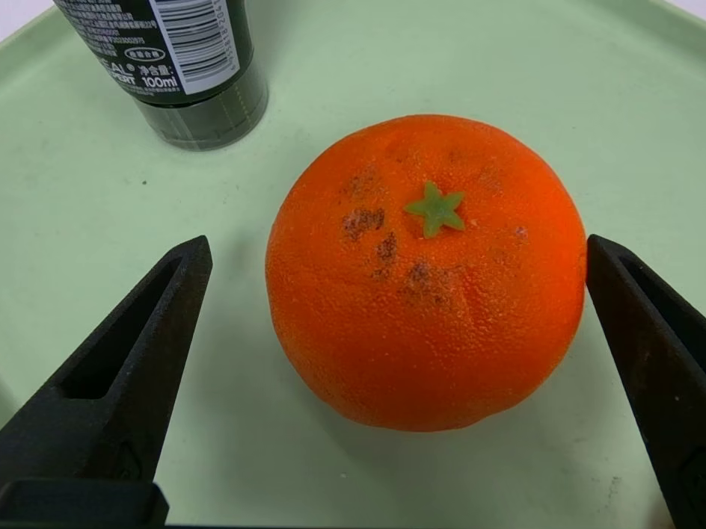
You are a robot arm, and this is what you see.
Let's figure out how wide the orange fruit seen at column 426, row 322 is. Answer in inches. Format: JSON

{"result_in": 2.6}

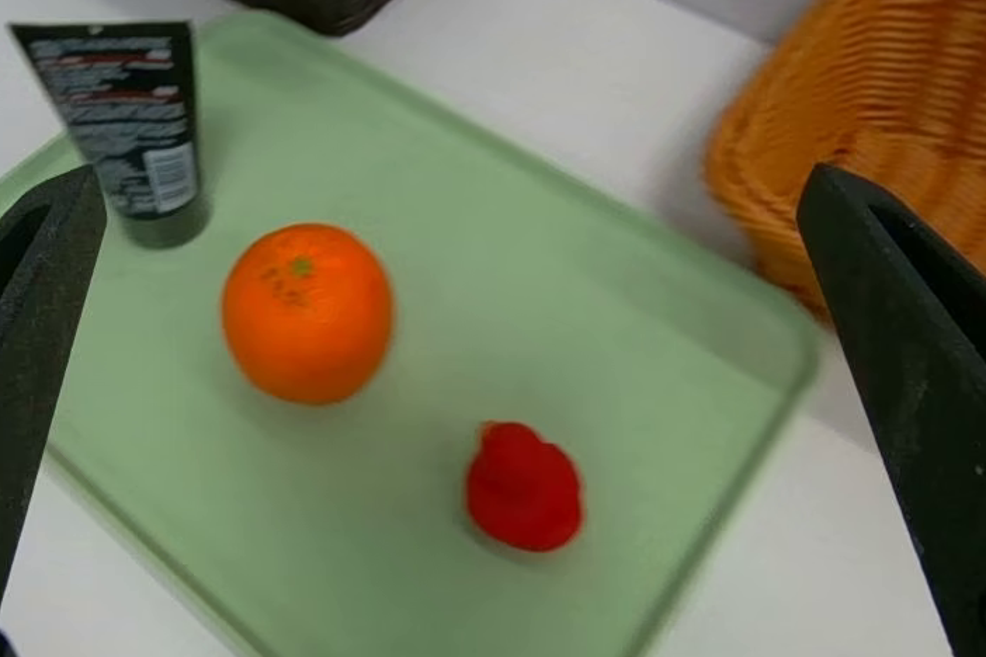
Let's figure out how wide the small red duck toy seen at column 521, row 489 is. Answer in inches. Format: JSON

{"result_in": 1.8}

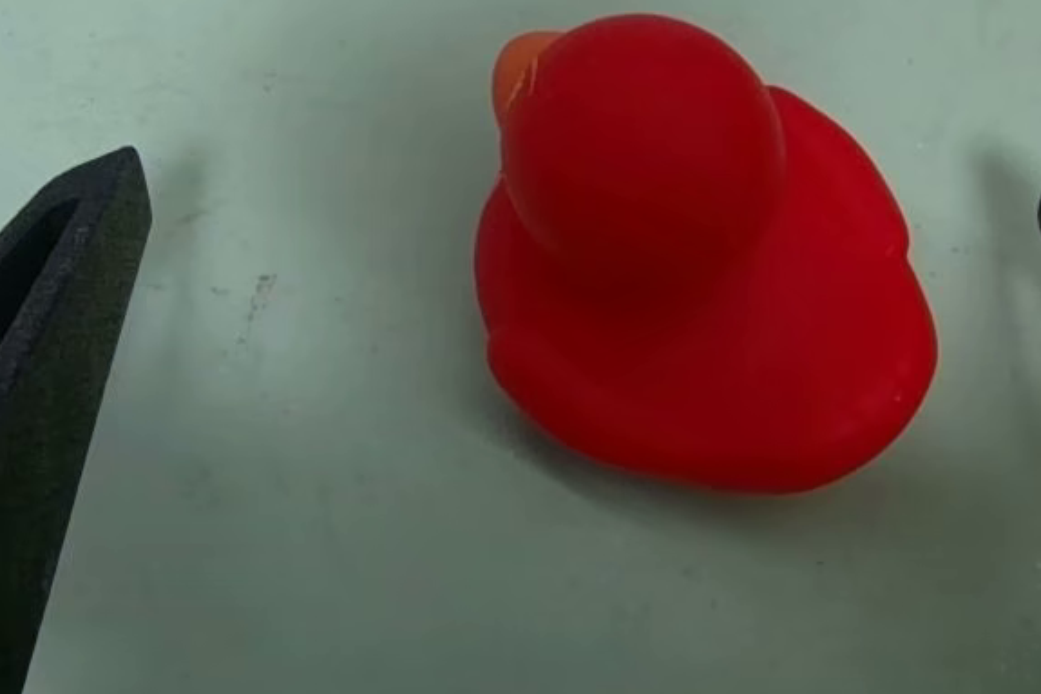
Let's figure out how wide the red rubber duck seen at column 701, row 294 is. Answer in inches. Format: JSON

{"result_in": 1.8}

